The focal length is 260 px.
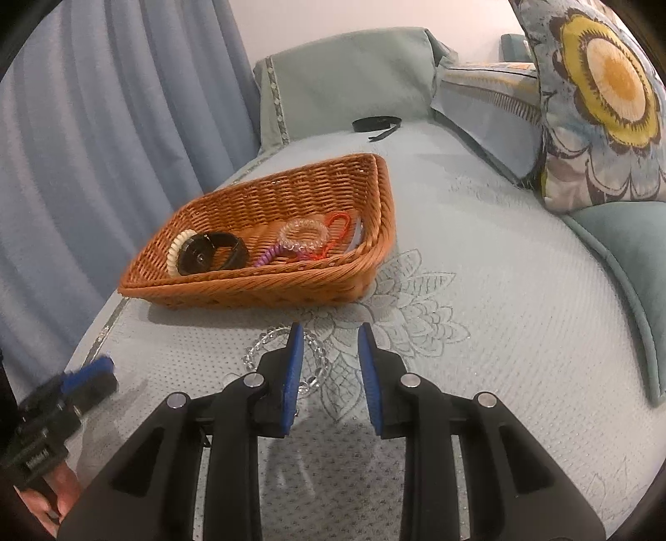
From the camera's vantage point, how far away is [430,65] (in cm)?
72.8

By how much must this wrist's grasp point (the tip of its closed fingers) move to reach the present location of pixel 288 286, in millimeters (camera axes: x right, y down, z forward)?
(-26, -27, 18)

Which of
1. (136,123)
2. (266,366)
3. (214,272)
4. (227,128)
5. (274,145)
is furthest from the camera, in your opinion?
(274,145)

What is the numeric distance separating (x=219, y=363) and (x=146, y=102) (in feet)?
2.603

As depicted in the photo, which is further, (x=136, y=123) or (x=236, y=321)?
(x=136, y=123)

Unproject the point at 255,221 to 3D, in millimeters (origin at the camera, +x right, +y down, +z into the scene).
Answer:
(-100, -65, 324)

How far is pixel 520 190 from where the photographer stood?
30.3 centimetres

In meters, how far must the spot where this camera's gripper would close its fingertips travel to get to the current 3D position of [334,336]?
0.054

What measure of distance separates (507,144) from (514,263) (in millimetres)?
299

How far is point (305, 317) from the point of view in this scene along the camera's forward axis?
20.4 cm

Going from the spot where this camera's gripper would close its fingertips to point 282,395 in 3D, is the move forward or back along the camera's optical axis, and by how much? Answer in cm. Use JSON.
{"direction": "back", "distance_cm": 5.5}

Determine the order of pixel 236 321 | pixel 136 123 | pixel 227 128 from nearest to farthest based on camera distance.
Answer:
pixel 236 321 < pixel 136 123 < pixel 227 128

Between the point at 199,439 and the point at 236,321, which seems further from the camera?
the point at 236,321

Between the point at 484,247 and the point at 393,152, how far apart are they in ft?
1.202

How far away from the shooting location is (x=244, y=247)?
0.242 meters

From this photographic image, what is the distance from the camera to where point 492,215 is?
10.08 inches

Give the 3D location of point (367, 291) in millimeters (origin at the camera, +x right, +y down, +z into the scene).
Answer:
(29, 17, 209)

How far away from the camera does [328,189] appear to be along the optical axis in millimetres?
294

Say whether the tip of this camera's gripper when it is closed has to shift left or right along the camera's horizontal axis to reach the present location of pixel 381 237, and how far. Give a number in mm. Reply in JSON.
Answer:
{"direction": "right", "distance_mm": 28}

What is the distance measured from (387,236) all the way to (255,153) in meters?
1.151

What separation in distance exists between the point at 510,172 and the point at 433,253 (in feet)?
0.910

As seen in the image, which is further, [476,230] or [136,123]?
[136,123]

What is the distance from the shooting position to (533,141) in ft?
0.858

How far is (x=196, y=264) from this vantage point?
24.0 cm

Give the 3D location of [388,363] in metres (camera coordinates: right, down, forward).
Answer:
(0.021, 0.035, 0.089)

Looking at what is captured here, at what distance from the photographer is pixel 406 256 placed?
0.231 metres
